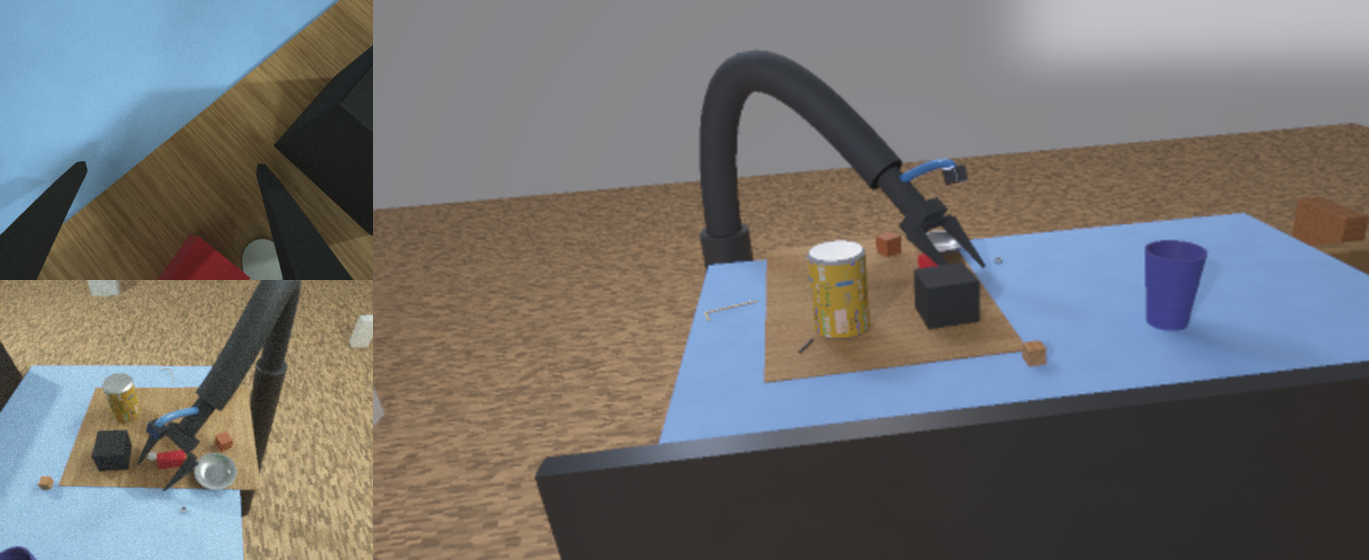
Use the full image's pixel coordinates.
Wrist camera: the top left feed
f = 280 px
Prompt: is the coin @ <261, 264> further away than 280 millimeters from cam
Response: No

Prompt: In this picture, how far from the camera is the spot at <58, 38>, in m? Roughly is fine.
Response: 0.16 meters

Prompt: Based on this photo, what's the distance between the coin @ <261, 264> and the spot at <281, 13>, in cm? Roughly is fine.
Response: 16 centimeters

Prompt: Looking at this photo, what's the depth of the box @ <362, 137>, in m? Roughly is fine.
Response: 0.11 meters

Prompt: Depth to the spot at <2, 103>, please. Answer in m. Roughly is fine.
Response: 0.15 meters

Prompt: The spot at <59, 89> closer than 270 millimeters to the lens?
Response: Yes

